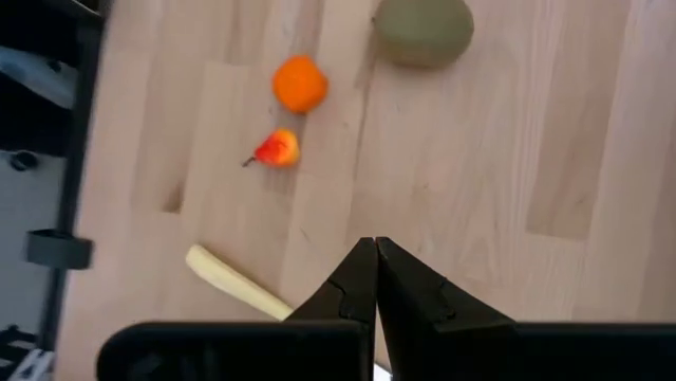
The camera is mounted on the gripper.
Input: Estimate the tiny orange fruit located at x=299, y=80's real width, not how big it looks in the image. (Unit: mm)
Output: The width across the tiny orange fruit located at x=299, y=80 works out to 36 millimetres.
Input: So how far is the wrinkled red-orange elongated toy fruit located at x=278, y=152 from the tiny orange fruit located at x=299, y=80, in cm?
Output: Straight-line distance, the wrinkled red-orange elongated toy fruit located at x=278, y=152 to the tiny orange fruit located at x=299, y=80: 5.5 centimetres.
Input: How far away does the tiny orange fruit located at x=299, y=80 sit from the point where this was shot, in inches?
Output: In camera coordinates, the tiny orange fruit located at x=299, y=80 has a depth of 9.8 inches.
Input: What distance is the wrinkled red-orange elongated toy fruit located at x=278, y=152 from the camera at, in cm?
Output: In camera coordinates, the wrinkled red-orange elongated toy fruit located at x=278, y=152 has a depth of 25.5 centimetres.
